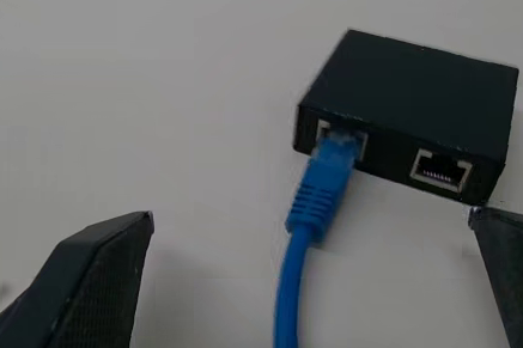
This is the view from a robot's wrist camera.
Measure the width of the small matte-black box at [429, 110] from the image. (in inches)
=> 2.2 in
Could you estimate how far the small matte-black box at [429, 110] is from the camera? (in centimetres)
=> 13.4 cm
